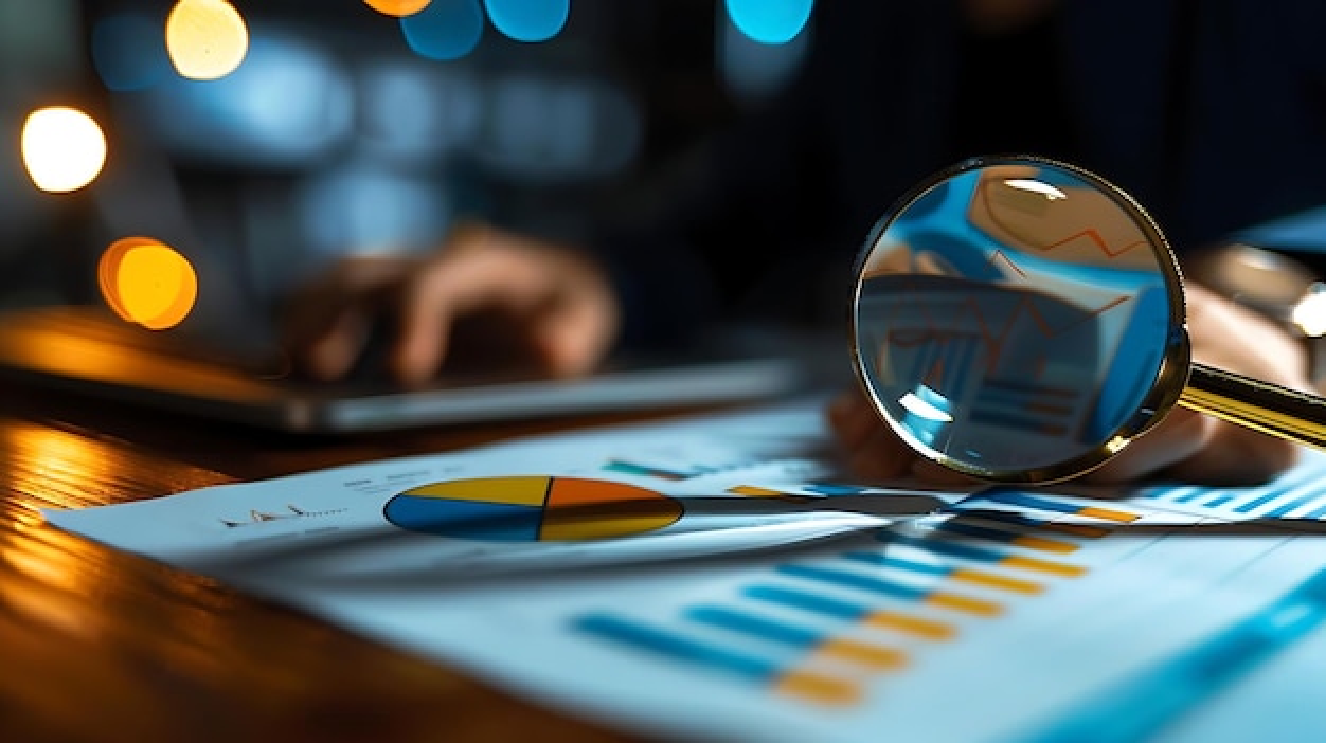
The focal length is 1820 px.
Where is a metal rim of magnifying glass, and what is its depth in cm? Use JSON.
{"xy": [1157, 388], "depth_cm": 39.1}
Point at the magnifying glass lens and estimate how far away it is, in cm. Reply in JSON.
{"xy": [1017, 318], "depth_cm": 41.3}
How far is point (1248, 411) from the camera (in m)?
0.39
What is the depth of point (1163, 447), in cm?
42.8
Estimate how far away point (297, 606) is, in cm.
32.1
